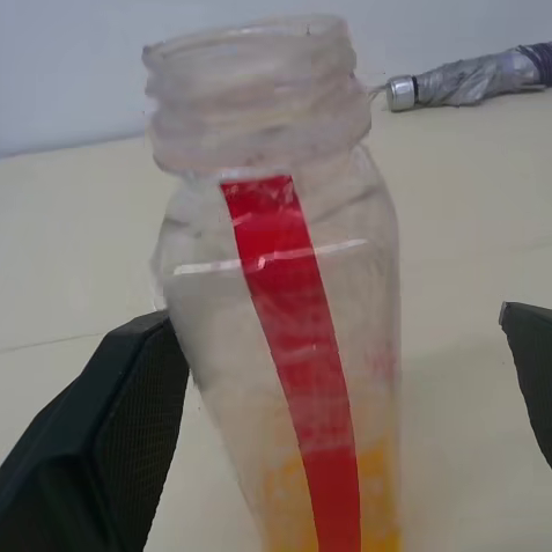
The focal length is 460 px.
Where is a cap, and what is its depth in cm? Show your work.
Pixel: (399, 87)
Endpoints: (398, 77), (403, 110)
Size in the image = √((403 - 398)² + (110 - 77)²) = 33 px
Real size ≈ 3.5 cm
Distance = focal length · real size / size in the image = 460 · 3.5 / 33 = 48.8 cm
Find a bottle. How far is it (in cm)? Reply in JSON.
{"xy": [277, 257], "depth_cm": 7.6}
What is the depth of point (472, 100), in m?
0.479
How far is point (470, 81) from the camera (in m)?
0.477
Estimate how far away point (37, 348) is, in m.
0.262
